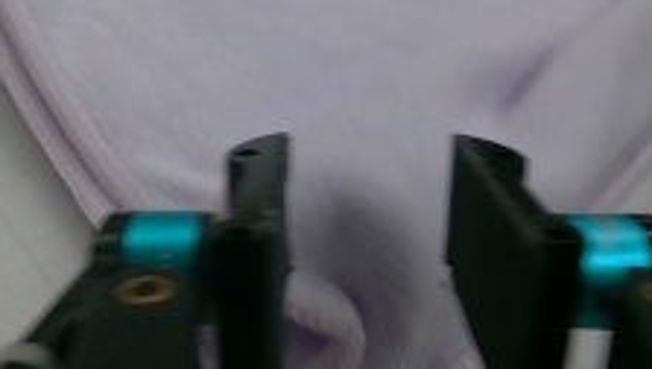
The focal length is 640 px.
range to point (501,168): 9.7 centimeters
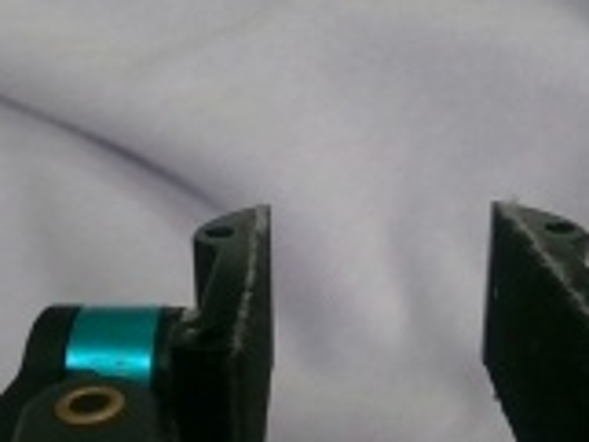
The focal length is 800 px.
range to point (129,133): 23.7 centimeters
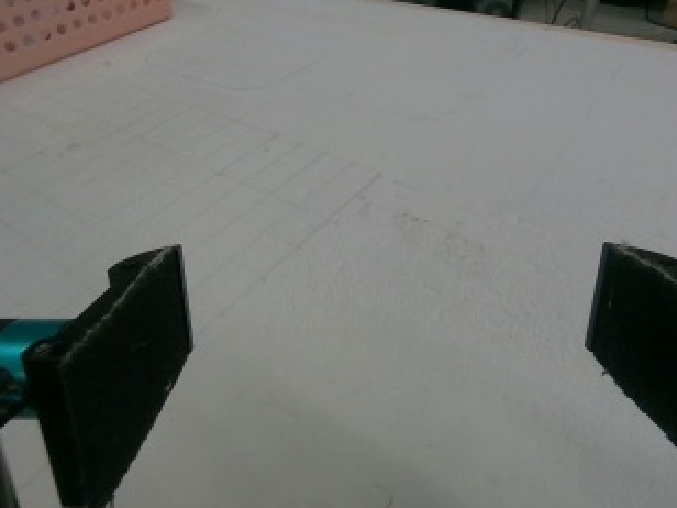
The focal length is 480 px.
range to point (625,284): 8.7 centimeters
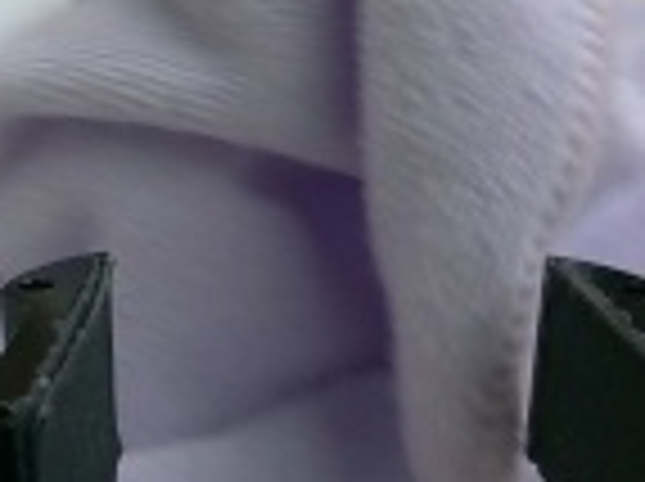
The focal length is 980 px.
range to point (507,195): 11.9 centimeters
